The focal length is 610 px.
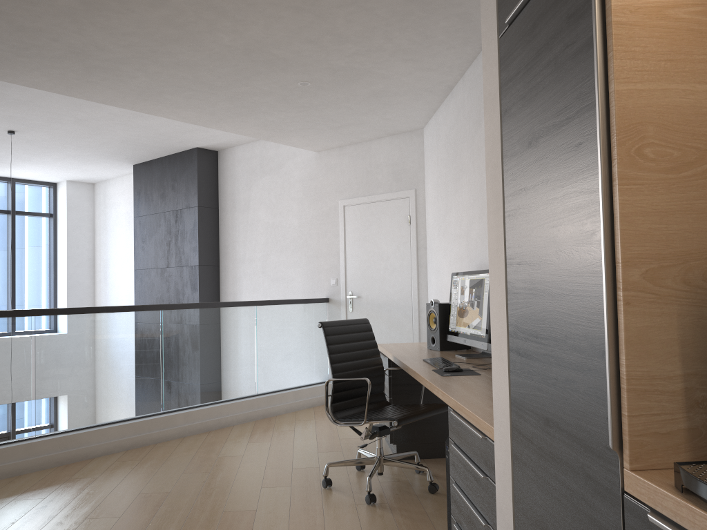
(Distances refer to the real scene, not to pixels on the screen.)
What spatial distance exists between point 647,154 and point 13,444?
434cm

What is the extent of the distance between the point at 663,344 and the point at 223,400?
4.82 metres

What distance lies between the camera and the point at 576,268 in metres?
1.29

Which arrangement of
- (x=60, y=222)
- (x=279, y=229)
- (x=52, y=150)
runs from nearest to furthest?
(x=279, y=229) < (x=52, y=150) < (x=60, y=222)

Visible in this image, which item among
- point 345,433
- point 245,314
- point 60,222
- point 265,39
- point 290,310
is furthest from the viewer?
point 60,222

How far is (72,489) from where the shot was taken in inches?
148

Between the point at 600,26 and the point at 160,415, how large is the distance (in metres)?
4.61

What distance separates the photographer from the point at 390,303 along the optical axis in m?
6.05

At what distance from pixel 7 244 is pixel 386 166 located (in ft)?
21.4

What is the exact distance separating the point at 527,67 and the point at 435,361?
7.33 ft

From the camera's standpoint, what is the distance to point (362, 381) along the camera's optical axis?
12.6 feet

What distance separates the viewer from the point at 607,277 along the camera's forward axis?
1144mm

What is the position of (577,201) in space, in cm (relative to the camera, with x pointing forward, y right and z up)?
(128, 47, 13)

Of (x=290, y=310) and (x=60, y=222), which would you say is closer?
(x=290, y=310)

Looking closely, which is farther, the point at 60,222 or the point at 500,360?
the point at 60,222

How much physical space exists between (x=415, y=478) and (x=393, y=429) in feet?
1.14

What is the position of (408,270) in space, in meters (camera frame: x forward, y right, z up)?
(5.91, 0.53, -0.05)

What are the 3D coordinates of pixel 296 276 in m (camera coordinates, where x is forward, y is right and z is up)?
(6.91, -0.64, -0.13)

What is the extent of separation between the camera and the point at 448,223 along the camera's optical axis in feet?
16.1

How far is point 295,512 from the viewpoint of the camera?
10.8 feet

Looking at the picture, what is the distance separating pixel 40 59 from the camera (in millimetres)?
3901

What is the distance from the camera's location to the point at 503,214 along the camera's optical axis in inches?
68.9

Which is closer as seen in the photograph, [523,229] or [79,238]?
[523,229]
